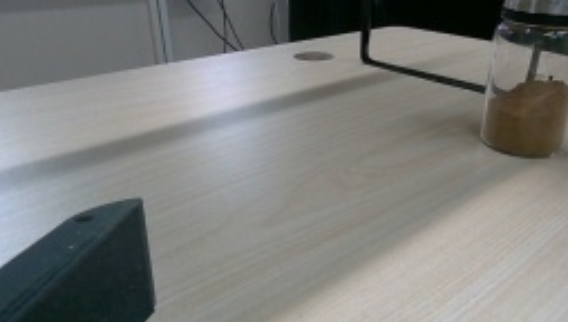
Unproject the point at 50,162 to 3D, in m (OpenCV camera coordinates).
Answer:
(-0.150, 0.001, 0.335)

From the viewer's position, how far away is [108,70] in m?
1.661

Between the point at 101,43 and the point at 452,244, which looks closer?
the point at 452,244

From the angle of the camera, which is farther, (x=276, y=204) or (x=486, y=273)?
(x=276, y=204)

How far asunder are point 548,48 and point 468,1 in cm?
104.2

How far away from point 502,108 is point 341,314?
0.654 ft

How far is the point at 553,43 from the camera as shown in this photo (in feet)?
0.918

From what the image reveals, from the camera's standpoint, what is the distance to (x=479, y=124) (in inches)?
14.76

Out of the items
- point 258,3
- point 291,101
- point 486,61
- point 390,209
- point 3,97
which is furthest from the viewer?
point 258,3

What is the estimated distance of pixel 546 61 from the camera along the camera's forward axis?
28.4 cm

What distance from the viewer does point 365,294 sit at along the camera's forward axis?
0.658 feet

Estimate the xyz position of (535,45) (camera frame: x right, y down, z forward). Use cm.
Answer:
(15.5, -7.1, 28.4)

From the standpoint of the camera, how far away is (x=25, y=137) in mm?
378

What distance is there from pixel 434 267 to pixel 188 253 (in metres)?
0.114

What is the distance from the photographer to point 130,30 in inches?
65.37

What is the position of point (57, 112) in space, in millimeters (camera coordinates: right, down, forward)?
(-184, -39, 425)

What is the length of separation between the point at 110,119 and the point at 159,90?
8.0 cm

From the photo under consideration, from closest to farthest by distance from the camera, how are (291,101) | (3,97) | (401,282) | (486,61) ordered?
(401,282), (291,101), (3,97), (486,61)

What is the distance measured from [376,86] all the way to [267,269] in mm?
301

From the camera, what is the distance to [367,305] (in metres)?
0.194

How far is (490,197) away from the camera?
0.267m

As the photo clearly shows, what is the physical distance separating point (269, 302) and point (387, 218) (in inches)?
3.39

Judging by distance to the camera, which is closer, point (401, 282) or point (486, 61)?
point (401, 282)
